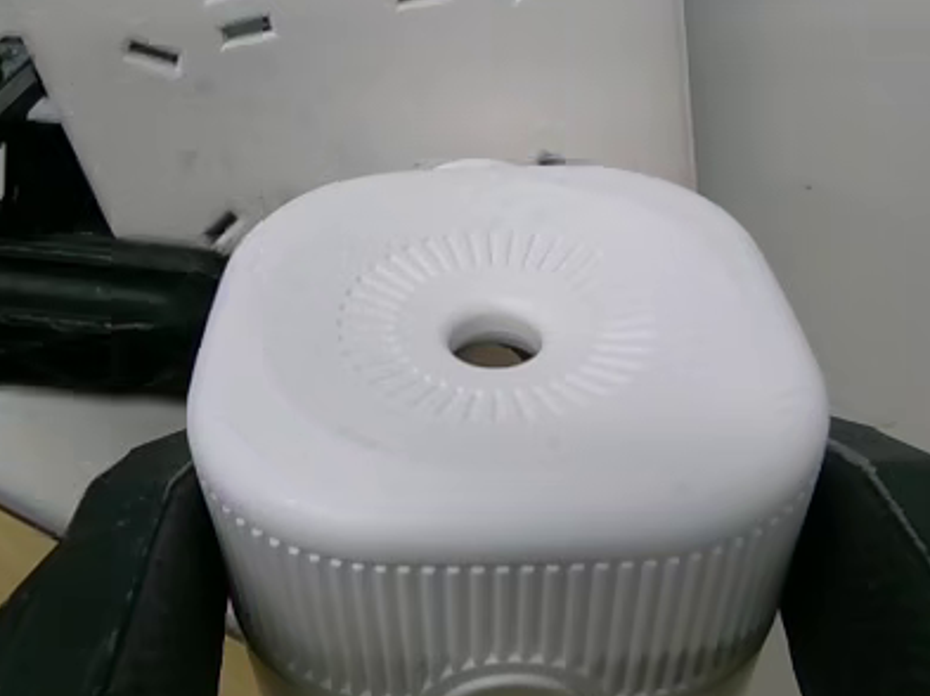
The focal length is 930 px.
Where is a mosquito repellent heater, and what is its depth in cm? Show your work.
Location: (505, 420)
Edges: (199, 480), (815, 480)
Size in pixels = 815 - 199 = 616 px
Real size ≈ 5.1 cm
Distance from the camera = focal length · real size / size in pixels = 930 · 5.1 / 616 = 7.7 cm
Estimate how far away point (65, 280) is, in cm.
12.7
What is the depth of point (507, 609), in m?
0.07
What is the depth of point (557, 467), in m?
0.07
